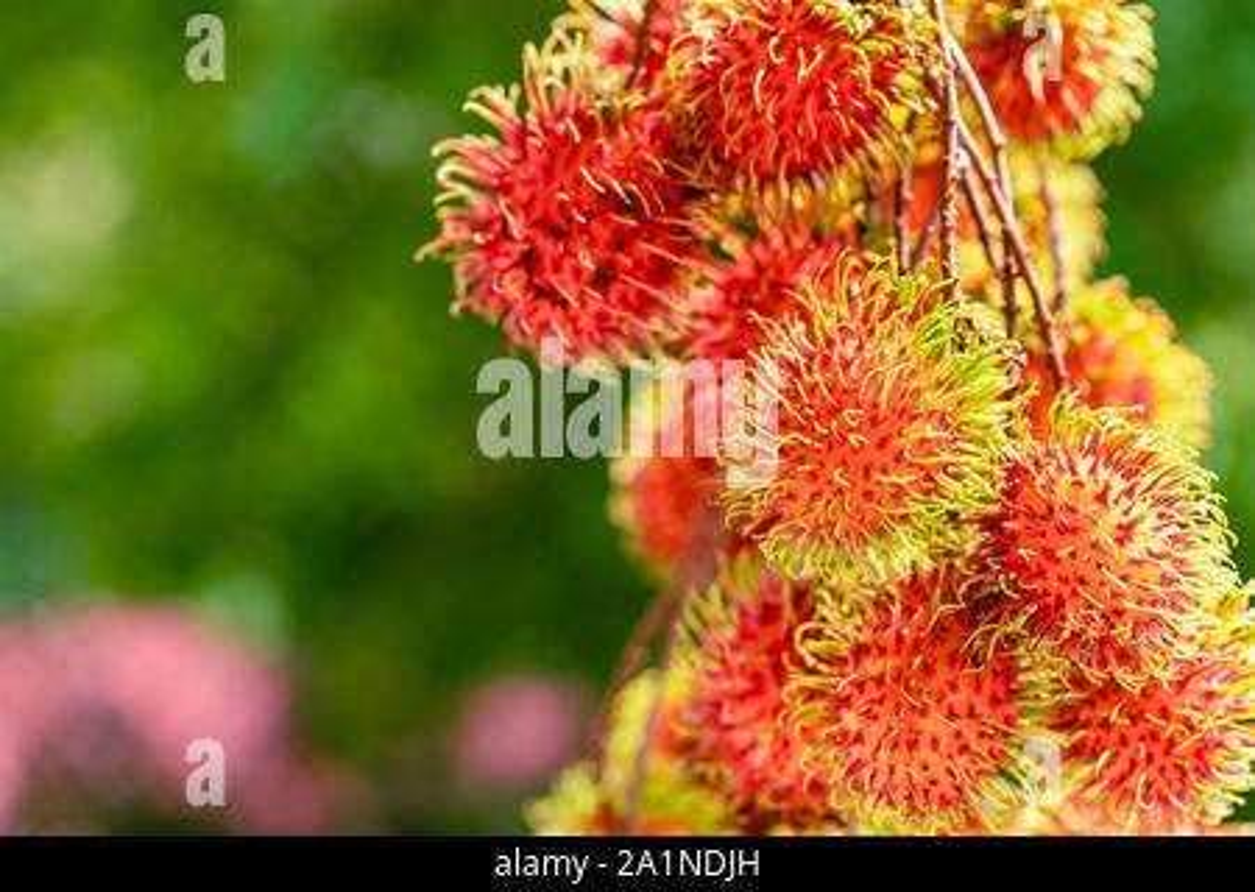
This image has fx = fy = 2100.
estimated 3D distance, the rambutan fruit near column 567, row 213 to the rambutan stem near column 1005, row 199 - 8.3 cm
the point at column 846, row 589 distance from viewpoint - 39.1 cm
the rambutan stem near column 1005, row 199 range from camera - 39.5 cm
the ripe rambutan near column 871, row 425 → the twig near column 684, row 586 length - 8.1 cm
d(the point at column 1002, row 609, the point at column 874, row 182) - 8.7 cm
